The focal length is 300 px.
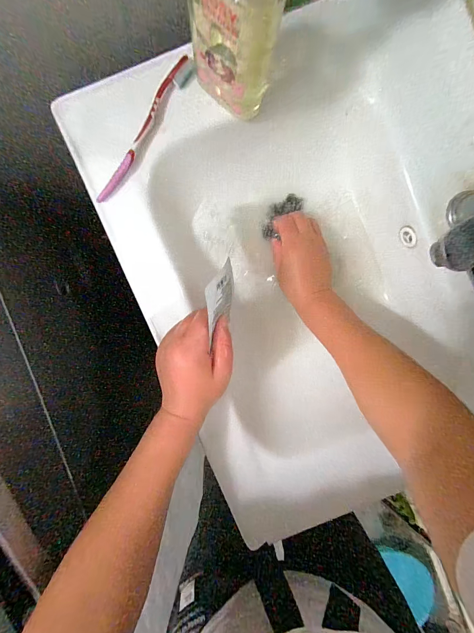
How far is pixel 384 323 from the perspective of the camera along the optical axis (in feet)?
1.577

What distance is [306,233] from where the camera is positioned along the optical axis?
0.409 metres

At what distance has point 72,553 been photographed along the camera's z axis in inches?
10.46

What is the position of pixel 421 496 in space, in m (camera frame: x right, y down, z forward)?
(0.165, 0.161, 0.270)

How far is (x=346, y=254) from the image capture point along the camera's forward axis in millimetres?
491

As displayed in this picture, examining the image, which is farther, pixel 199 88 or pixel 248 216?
pixel 248 216

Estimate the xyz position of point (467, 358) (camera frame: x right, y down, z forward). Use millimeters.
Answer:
(309, 56, 403)

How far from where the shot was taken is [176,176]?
0.388 meters

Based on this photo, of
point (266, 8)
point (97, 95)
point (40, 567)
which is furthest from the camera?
point (97, 95)

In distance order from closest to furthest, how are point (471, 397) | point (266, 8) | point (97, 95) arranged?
1. point (266, 8)
2. point (97, 95)
3. point (471, 397)

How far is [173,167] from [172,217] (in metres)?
0.061

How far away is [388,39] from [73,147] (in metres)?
0.386

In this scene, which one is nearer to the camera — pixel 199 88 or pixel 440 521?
pixel 440 521

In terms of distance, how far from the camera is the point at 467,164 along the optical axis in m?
0.361

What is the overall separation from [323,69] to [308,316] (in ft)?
1.010

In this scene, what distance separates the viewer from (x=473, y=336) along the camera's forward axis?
39.3 cm

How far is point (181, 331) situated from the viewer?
321mm

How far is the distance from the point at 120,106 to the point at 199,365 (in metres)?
0.321

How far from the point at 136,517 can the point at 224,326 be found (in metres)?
0.200

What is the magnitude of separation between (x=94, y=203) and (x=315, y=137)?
1.009 ft

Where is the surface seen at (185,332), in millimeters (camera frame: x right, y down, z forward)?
(-54, 16, 316)

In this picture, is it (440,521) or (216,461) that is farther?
(216,461)

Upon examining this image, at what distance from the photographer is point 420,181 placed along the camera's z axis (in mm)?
379
